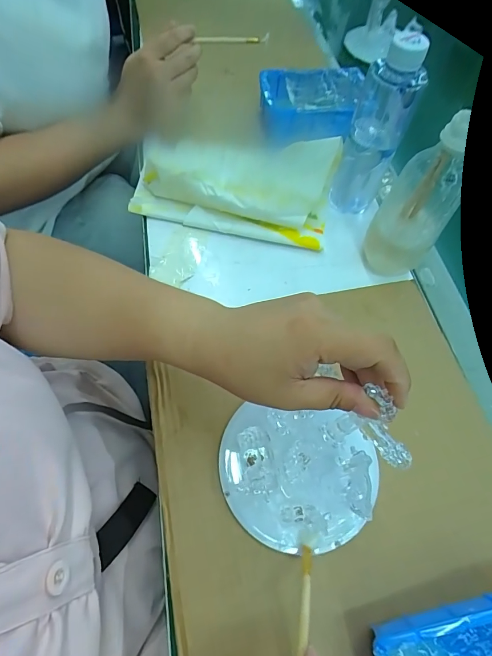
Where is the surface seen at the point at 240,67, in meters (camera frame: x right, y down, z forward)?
(-0.009, -0.392, 0.555)

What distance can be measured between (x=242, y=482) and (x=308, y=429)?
0.07 meters

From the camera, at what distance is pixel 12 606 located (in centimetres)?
16.6

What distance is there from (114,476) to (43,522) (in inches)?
5.85

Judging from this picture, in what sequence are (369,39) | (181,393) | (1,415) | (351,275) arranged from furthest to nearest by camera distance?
1. (369,39)
2. (351,275)
3. (181,393)
4. (1,415)

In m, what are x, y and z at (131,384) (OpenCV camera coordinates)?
(-0.141, 0.070, 0.455)

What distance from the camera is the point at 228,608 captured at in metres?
0.26

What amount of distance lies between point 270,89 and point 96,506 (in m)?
0.53

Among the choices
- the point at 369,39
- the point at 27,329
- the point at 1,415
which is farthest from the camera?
the point at 369,39

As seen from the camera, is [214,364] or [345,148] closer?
[214,364]

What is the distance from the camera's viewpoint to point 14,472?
18.4 centimetres

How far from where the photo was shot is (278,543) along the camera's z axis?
0.28 meters

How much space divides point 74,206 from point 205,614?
0.56m

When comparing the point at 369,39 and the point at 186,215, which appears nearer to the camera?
the point at 186,215

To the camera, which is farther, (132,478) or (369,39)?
(369,39)

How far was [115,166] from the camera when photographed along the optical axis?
612mm

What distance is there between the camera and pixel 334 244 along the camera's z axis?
0.43 metres

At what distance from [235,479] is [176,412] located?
0.08 m

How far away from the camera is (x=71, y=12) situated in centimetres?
50.3

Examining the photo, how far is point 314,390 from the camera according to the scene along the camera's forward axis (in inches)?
8.58

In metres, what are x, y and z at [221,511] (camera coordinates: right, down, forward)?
(-0.019, 0.145, 0.291)

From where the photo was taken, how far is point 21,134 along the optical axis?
0.45m

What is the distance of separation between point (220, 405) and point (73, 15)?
57.3cm
